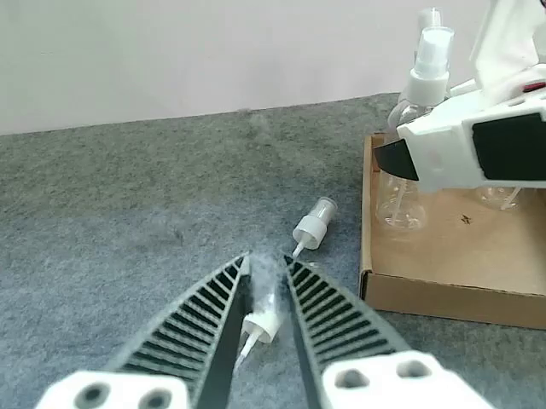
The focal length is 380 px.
So how far away from us is the point at (76, 25) in this picture?
Answer: 39.4 centimetres
Distance, the point at (315, 191) to the point at (525, 146)?
Answer: 21.1 centimetres
Say which is more distant from the camera: the point at (396, 210) or the point at (496, 104).
Answer: the point at (396, 210)
What is the distance between the point at (396, 210) and the point at (76, 25), measured point to point?
Answer: 36.3 centimetres
Checking: how far is the point at (496, 104) from the point at (270, 34)?
Answer: 29.0 centimetres
